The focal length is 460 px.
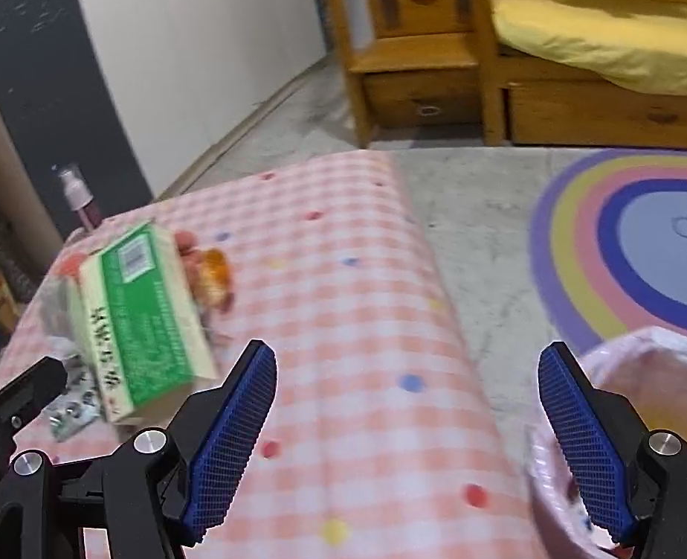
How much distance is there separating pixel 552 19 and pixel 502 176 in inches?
19.61

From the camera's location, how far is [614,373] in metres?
0.401

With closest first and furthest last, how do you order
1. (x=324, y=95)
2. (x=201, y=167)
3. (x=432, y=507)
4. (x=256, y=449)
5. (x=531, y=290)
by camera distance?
1. (x=432, y=507)
2. (x=256, y=449)
3. (x=531, y=290)
4. (x=201, y=167)
5. (x=324, y=95)

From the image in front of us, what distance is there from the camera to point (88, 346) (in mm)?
302

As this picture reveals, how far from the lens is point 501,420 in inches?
26.62

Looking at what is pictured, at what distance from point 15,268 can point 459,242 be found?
1.413m

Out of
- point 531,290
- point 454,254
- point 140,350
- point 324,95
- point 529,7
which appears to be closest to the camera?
point 140,350

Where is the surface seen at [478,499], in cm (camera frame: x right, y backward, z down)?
(6.9, -22.4, 12.2)

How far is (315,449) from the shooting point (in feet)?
0.851

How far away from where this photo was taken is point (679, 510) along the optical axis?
50mm

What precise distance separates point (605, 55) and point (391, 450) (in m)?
1.202

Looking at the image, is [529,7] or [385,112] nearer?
[529,7]

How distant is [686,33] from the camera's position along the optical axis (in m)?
0.908

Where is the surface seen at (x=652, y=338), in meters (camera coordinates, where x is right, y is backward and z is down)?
(0.316, -0.395, 0.069)

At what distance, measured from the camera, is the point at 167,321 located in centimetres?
29.7

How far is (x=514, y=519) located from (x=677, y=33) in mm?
1381

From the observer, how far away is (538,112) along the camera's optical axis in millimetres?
1189

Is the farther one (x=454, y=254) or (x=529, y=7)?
(x=529, y=7)

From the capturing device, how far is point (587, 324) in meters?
0.758

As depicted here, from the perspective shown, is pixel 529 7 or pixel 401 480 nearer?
pixel 401 480

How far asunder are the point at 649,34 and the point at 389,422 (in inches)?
50.82

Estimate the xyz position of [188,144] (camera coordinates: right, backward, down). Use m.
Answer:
(-0.587, -1.585, -0.482)

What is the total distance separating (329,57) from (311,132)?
1020mm
